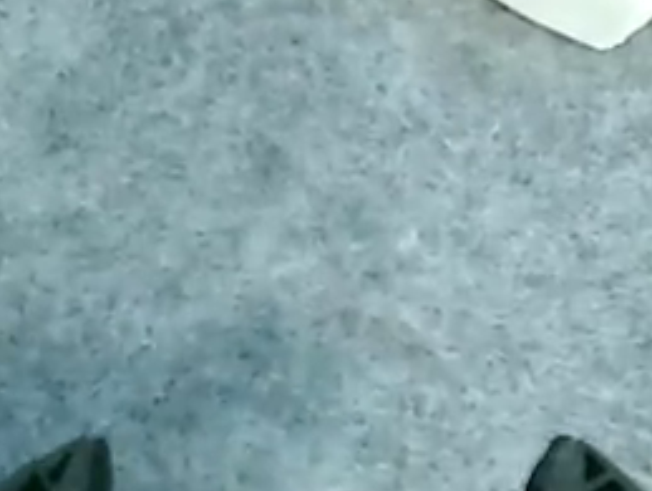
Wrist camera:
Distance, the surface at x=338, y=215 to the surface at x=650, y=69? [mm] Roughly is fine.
65 mm
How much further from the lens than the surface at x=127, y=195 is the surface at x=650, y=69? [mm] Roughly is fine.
35 mm
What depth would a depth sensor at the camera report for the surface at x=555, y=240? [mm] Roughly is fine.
186 mm
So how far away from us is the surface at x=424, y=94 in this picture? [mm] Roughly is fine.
189 mm
